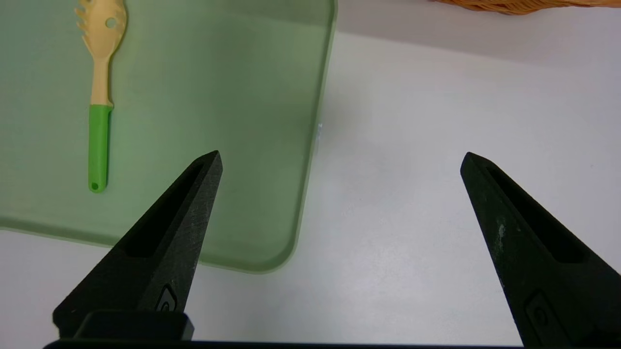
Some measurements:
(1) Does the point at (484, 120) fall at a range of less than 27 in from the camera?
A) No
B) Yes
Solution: B)
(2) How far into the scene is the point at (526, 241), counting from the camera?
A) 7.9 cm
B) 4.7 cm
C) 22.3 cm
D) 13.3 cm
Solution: A)
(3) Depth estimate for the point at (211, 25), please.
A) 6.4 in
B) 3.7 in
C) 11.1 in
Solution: C)
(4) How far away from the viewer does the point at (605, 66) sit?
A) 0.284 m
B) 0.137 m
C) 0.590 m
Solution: A)
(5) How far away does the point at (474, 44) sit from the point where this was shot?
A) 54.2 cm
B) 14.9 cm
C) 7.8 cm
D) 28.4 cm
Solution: D)
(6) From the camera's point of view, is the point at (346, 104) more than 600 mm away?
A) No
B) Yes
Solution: A)
